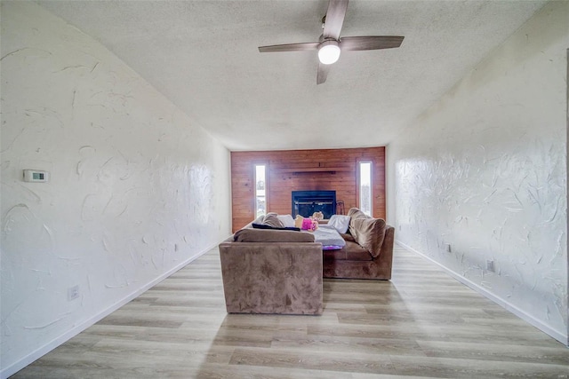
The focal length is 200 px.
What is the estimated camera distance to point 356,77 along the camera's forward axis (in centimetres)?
237

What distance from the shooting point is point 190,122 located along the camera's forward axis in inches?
141

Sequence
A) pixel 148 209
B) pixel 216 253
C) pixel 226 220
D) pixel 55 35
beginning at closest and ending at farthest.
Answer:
pixel 55 35, pixel 148 209, pixel 216 253, pixel 226 220

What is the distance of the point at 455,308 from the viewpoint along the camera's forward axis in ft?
6.61

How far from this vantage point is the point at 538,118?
5.46ft

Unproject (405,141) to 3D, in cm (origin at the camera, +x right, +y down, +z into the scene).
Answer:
(253, -100, 422)

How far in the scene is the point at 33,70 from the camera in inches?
57.2

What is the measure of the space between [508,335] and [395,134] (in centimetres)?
386

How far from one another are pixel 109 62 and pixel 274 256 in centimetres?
249

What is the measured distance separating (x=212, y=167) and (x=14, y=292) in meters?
3.53

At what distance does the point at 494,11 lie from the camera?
1564 mm

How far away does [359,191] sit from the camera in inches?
227

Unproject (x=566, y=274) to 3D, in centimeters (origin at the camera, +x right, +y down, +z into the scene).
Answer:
(208, 63, 149)

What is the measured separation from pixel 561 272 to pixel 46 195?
391 centimetres

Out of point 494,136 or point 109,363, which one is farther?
point 494,136

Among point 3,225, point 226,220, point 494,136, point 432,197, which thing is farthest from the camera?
point 226,220

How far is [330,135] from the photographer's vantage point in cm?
459

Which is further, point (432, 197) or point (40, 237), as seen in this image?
point (432, 197)

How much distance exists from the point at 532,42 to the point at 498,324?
7.91ft

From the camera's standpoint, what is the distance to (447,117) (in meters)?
2.79

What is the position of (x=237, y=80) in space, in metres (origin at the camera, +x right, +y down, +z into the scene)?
(-0.55, -1.30, 2.39)

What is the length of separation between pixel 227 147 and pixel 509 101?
5303 mm

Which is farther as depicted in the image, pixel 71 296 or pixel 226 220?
pixel 226 220
